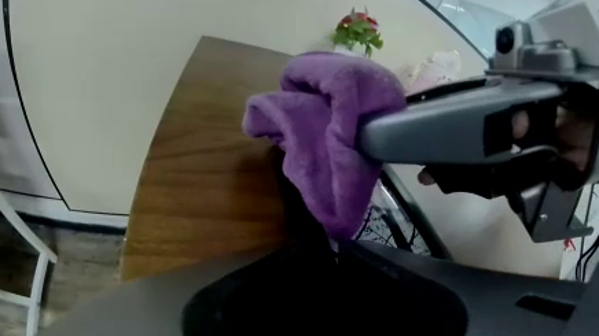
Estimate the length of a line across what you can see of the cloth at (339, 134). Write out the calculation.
True size ≈ 7.9 cm
Edges: (287, 177), (401, 85)
Size in the image = √((401 − 287)² + (177 − 85)²) = 146 px
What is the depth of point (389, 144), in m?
0.10
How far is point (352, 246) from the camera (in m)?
0.09
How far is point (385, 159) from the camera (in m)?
0.10
